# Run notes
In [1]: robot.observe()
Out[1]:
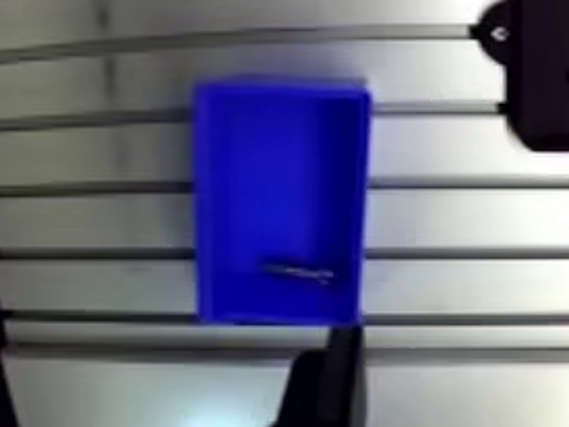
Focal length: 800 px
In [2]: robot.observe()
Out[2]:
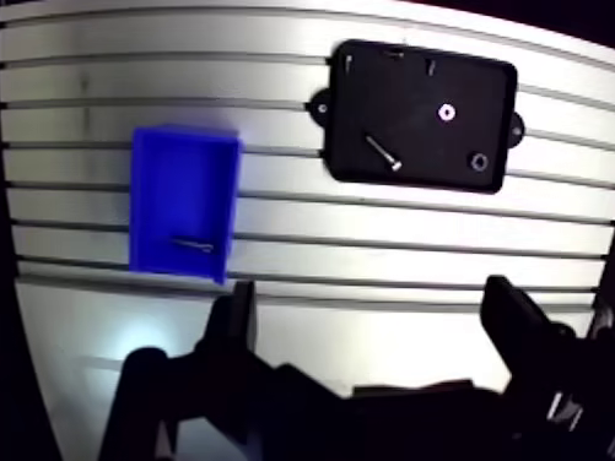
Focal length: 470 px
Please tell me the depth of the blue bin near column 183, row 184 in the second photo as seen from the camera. 505 mm
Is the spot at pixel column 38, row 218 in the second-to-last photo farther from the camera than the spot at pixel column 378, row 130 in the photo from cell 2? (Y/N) Y
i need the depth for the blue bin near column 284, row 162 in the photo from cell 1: 530 mm
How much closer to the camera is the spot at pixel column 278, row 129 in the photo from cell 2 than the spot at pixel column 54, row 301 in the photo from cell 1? 104 mm
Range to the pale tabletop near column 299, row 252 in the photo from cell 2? 539 mm
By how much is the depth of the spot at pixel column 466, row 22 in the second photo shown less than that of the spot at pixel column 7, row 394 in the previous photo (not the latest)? 194 mm
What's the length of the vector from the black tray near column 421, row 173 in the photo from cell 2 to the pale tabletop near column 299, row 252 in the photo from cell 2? 164 mm
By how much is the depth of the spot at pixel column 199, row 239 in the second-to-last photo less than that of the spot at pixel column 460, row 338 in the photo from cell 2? 98 mm
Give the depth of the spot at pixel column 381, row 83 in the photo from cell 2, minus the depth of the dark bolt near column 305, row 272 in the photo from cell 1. -72 mm
